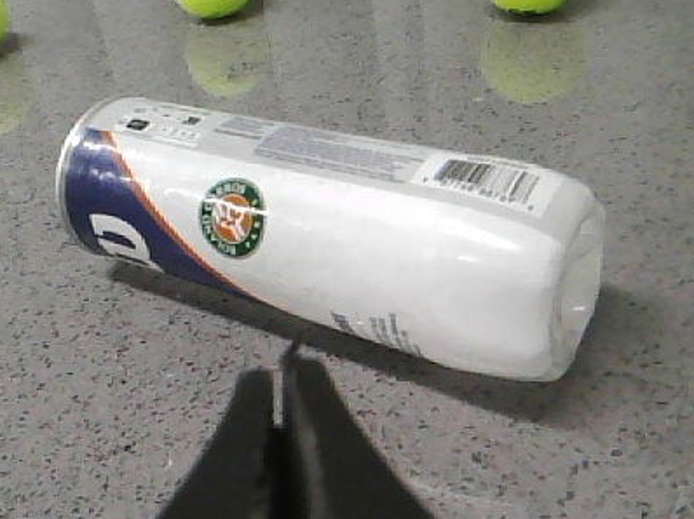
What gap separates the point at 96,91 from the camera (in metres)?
0.560

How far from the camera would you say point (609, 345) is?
0.320 meters

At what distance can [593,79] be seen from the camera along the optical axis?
0.491 metres

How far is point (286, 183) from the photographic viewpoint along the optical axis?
295 mm

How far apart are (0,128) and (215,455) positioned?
49.5 centimetres

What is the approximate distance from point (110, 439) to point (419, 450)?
108 mm

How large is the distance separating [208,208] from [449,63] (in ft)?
0.886

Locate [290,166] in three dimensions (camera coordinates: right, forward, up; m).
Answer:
(-0.020, 0.299, 0.033)

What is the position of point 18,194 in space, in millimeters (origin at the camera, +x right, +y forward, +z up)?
(-180, 457, 35)

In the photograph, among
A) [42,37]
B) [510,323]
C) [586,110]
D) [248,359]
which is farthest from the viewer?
[42,37]

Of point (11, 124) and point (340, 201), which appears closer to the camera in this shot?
point (340, 201)

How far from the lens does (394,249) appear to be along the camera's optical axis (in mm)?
276

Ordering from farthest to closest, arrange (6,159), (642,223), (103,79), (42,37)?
(42,37) → (103,79) → (6,159) → (642,223)

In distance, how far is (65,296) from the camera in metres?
0.375

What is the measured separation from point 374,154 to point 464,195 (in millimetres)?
39

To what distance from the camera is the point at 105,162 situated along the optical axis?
0.328m

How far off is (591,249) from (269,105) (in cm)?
27.5

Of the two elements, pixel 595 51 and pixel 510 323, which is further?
pixel 595 51

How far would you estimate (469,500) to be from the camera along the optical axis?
0.892 feet

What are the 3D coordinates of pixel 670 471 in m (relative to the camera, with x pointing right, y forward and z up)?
(0.096, 0.276, -0.063)

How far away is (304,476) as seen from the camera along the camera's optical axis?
0.286 ft

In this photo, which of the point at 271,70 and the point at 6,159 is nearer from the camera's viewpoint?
the point at 6,159

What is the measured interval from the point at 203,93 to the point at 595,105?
0.775ft
